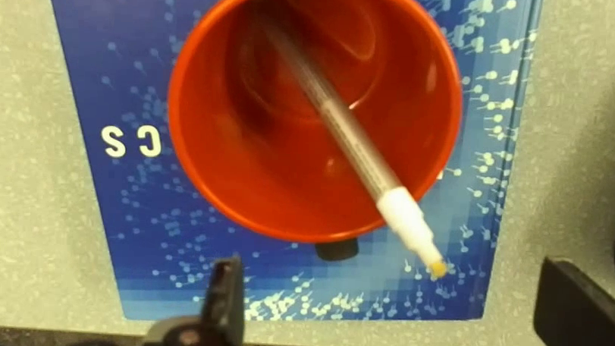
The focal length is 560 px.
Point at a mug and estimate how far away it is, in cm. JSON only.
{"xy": [263, 186], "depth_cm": 20.9}
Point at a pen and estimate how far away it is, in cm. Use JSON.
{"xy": [350, 136], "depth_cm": 18.7}
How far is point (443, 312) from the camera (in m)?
0.316
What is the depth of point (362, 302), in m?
0.313
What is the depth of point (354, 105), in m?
0.244
